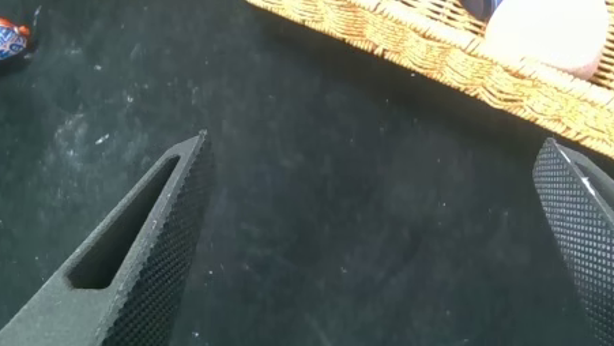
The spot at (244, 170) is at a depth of 0.309 m.
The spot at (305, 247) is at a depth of 0.290 m.
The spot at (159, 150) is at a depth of 0.327 m.
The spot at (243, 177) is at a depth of 0.309 m.
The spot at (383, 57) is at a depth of 0.303 m.
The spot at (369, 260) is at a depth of 0.279 m.
